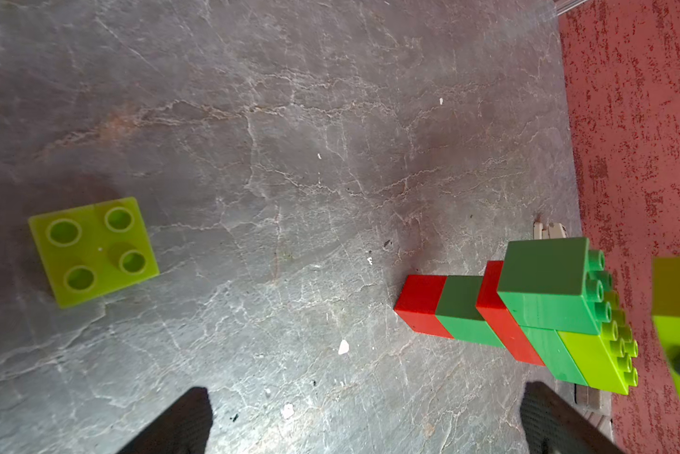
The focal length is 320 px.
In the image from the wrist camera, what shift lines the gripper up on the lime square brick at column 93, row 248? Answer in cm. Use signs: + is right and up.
[-10.1, 2.5]

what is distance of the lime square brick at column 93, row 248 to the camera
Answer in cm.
11.8

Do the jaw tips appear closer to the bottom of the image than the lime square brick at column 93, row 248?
yes

